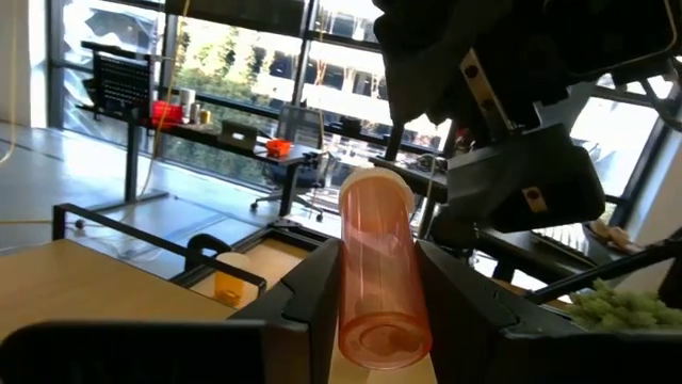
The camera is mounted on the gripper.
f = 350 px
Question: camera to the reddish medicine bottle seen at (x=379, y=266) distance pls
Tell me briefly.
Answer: The reddish medicine bottle seen at (x=379, y=266) is at a depth of 0.10 meters.

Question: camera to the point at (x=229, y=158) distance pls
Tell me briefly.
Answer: The point at (x=229, y=158) is at a depth of 3.52 meters.

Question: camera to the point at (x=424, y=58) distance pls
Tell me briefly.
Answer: The point at (x=424, y=58) is at a depth of 0.16 meters.

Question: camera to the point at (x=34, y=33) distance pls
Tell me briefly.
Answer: The point at (x=34, y=33) is at a depth of 3.35 meters.

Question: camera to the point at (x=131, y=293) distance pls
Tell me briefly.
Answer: The point at (x=131, y=293) is at a depth of 0.25 meters.

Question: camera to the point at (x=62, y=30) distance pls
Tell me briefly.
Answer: The point at (x=62, y=30) is at a depth of 3.50 meters.

